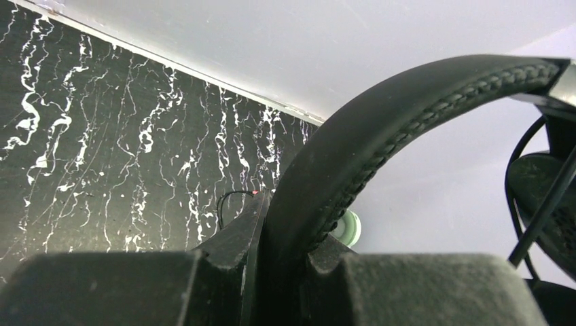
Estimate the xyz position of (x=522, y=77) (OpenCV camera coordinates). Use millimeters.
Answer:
(65, -24, 78)

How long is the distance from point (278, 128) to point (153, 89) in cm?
32.4

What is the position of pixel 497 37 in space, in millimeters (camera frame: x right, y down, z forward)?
(443, -264, 597)

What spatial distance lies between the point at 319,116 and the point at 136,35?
533 millimetres

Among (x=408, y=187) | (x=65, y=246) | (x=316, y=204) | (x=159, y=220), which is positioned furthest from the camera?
(x=408, y=187)

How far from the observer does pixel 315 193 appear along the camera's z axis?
0.08 meters

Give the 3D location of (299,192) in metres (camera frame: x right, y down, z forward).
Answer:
(0.005, 0.007, 0.083)

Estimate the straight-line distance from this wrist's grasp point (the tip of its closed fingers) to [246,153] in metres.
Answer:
0.55

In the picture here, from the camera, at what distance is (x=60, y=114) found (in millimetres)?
467

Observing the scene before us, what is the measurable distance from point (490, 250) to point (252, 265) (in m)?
0.67

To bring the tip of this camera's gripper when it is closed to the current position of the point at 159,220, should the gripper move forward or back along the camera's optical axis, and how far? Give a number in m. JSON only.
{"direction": "forward", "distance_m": 0.375}

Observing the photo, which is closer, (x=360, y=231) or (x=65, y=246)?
(x=65, y=246)

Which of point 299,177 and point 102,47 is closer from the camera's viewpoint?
point 299,177

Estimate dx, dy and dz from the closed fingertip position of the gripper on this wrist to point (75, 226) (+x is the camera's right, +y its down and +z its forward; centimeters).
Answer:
(-31.3, 7.5, 29.3)

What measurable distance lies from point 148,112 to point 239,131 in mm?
206

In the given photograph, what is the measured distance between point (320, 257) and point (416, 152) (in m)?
0.75

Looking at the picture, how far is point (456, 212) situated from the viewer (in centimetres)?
64.1

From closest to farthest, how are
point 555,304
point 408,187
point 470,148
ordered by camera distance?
1. point 555,304
2. point 470,148
3. point 408,187

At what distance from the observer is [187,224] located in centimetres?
55.6

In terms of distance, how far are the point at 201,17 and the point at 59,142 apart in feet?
1.07

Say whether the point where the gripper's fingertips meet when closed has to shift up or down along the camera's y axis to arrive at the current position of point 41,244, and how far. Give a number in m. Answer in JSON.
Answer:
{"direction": "down", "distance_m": 0.093}

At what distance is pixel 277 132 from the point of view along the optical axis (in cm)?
77.8

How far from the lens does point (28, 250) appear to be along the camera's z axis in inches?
15.76

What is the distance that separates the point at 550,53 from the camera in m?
0.57

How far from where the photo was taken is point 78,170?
0.46 meters

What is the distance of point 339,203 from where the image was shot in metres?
0.08
